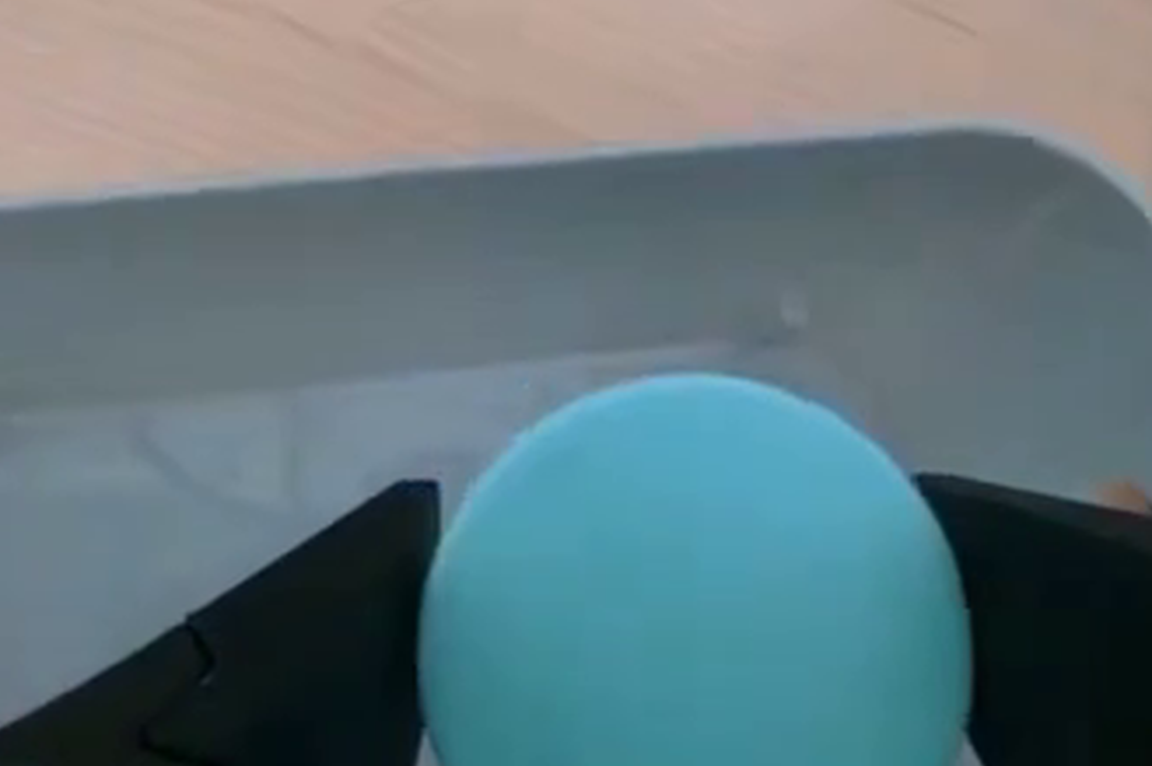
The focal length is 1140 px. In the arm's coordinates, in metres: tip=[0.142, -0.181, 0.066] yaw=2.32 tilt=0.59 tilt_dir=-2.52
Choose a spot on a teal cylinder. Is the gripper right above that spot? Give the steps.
Teal cylinder: pixel (691, 652)
Going straight down, the gripper lands at: (693, 536)
Error right in the picture: about -0.004 m
Error up in the picture: about -0.010 m
Picture right, in the arm's axes = (cos(yaw), sin(yaw)) = (cos(2.32), sin(2.32)) = (-0.681, 0.732)
Picture up, in the arm's axes = (-sin(yaw), cos(yaw)) = (-0.732, -0.681)
Move = error right * picture right + error up * picture up = -0.004 * (-0.681, 0.732) + (-0.010) * (-0.732, -0.681) = (0.010, 0.004) m
Goal = tip + move = (0.142, -0.181) + (0.010, 0.004) = (0.152, -0.177) m
Length of the move = sqrt(0.010^2 + 0.004^2) = 0.011 m
Lined up (within 0.02 m)? 0.011 < 0.02, so yes
